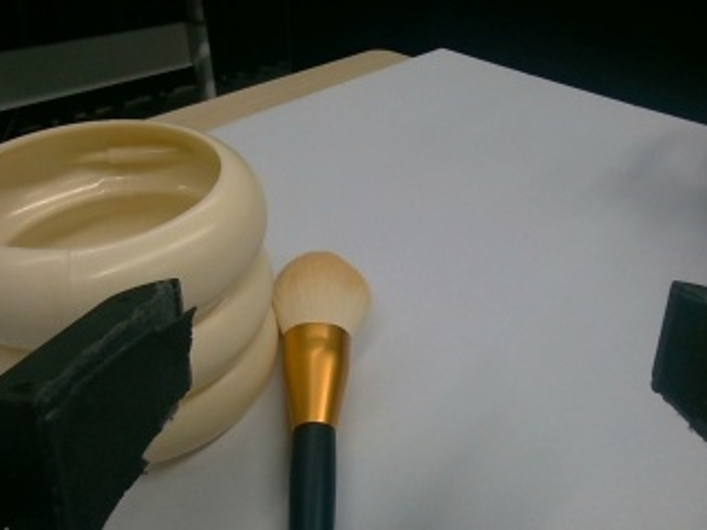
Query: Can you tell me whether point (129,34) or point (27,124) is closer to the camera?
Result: point (129,34)
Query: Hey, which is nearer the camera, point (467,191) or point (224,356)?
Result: point (224,356)
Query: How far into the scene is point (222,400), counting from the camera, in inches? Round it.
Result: about 7 inches
